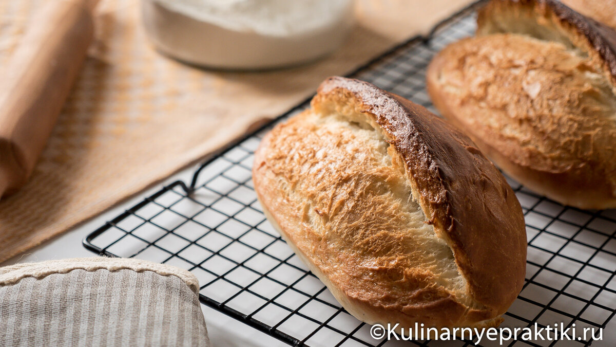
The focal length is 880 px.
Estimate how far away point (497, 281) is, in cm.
41.2
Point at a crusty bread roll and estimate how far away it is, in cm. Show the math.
Pixel: (393, 208)
Edges: (278, 125), (513, 299)
Size in the image = √((513 − 278)² + (299 − 125)²) = 292 px
Physical size ≈ 14.5 cm
Distance from the camera = focal length × physical size / size in the image = 880 × 14.5 / 292 = 43.7 cm
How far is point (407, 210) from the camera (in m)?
0.435
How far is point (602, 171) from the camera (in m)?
0.499
